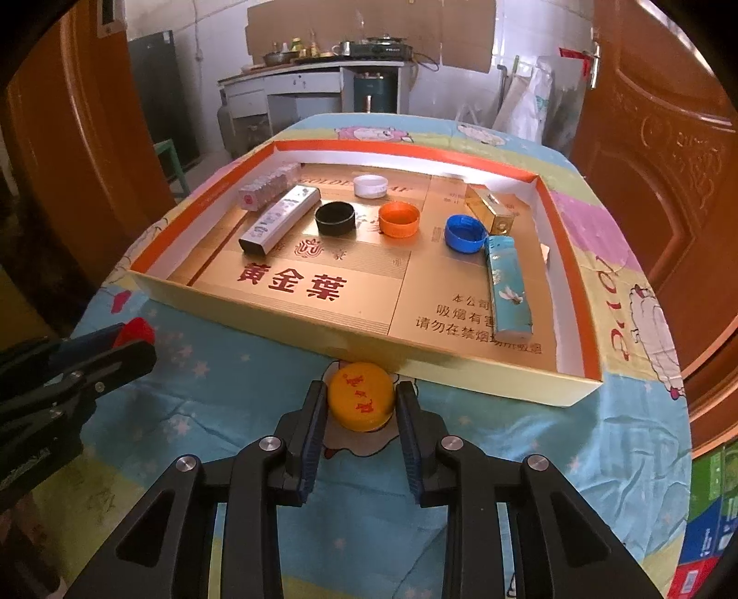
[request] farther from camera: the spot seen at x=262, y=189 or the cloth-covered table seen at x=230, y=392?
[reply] the spot seen at x=262, y=189
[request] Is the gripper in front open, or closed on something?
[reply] Closed on a round orange object
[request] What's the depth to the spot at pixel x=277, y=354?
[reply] 0.148 m
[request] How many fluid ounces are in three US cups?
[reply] There are 24 US fluid ounces in three US cups.
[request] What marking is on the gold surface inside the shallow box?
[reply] It has Chinese characters printed on it in dark red and brown.
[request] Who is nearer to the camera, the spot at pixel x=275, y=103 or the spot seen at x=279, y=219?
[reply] the spot seen at x=279, y=219
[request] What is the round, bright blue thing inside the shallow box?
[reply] It looks like a plastic bottle cap.
